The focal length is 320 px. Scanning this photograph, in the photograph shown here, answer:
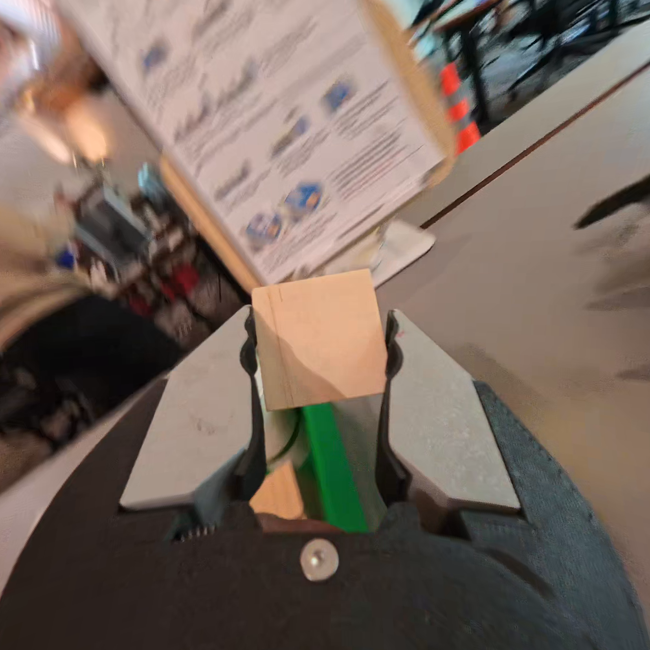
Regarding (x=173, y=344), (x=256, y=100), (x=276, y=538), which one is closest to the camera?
(x=276, y=538)

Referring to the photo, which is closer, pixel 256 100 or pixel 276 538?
pixel 276 538

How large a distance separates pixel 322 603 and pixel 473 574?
0.077ft

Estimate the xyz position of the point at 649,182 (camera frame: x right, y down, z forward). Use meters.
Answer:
(0.249, -0.108, 0.251)

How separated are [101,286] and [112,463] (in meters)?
2.489

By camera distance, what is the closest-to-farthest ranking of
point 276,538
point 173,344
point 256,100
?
point 276,538, point 256,100, point 173,344

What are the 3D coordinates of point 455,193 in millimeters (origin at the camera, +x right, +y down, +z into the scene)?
(236, -238, 590)

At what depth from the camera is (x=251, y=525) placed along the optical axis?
0.055m

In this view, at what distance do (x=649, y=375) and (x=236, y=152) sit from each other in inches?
18.20

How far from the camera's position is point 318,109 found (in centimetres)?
40.2

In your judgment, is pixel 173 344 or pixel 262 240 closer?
pixel 262 240

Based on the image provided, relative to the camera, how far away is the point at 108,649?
0.127 ft

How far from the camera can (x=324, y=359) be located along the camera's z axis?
0.403 ft

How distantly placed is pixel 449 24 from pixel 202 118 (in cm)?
299.1

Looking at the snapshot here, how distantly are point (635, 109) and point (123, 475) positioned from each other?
0.734m

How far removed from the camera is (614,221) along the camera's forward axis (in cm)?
35.9

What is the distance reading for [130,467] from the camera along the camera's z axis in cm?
6.6

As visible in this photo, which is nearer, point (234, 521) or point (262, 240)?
point (234, 521)

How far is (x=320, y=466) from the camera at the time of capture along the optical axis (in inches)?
8.37

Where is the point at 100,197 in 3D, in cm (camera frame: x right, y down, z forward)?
(-106.3, -59.6, 151.1)

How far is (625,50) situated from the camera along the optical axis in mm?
627

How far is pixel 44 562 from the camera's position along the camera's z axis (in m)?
0.050

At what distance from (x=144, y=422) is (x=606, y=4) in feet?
13.143
